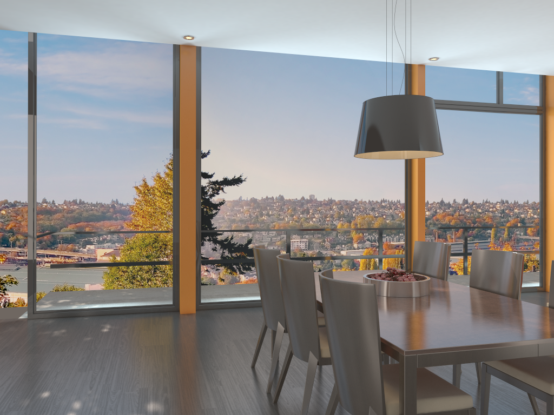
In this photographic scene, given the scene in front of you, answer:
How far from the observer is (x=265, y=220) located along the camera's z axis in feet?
19.9

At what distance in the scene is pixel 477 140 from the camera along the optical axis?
6835mm

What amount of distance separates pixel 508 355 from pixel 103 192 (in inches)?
186

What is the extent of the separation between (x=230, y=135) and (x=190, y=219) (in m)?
1.16

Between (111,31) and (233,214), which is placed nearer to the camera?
(111,31)

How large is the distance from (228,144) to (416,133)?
3.40 m

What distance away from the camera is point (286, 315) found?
2.85m

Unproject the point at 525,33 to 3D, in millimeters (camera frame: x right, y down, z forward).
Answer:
(2704, -1851, 5230)

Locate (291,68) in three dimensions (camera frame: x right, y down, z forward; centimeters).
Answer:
(18, -172, 614)

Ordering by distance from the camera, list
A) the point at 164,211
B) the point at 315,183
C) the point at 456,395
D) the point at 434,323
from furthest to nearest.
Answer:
1. the point at 315,183
2. the point at 164,211
3. the point at 434,323
4. the point at 456,395

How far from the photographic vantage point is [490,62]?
20.7 ft

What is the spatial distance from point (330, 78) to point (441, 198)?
227cm

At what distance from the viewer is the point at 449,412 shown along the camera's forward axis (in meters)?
1.99

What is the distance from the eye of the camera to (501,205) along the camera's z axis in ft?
22.8

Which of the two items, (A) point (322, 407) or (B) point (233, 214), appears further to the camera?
(B) point (233, 214)

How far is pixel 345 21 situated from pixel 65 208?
3.69m

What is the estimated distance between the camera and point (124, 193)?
5.62 m

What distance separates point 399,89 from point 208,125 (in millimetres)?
2653

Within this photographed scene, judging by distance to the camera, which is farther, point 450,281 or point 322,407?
point 450,281

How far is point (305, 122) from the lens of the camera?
619cm

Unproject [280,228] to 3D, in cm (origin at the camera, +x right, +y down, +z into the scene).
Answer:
(4, 32, 610)

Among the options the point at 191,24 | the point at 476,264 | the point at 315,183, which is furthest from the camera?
the point at 315,183

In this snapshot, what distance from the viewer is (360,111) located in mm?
6380
